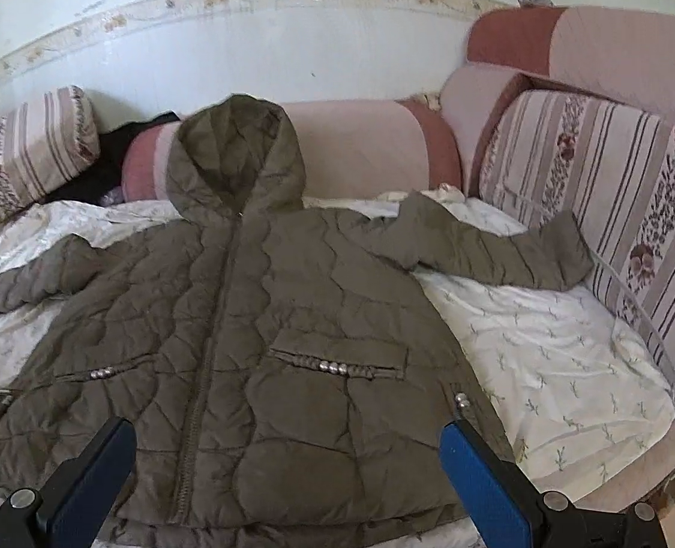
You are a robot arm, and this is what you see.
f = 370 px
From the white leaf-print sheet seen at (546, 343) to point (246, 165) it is 0.63 m.
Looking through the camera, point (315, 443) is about 0.28 m away.
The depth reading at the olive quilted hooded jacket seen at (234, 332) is 0.41 m.
